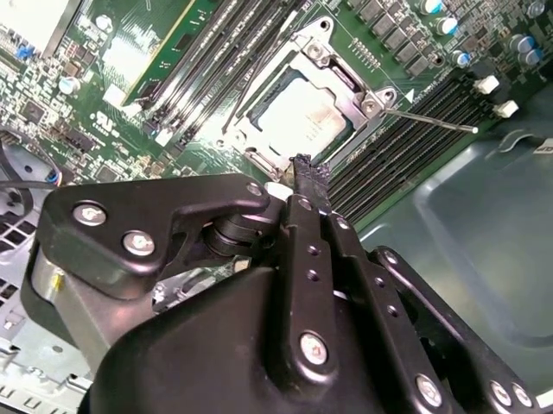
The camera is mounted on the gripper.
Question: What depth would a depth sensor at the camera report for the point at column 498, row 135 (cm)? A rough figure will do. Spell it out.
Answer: Twenty-one centimetres

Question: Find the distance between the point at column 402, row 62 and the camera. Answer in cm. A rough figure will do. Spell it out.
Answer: Nineteen centimetres

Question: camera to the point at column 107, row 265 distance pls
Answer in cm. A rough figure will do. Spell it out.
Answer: Seven centimetres

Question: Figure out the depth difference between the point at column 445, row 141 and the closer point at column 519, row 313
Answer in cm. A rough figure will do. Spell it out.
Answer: Eight centimetres

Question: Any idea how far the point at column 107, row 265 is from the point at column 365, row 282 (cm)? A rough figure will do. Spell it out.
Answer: Six centimetres

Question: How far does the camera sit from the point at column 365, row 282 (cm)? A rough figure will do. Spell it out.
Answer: Nine centimetres

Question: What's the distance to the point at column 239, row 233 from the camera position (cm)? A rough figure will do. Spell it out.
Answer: Eleven centimetres

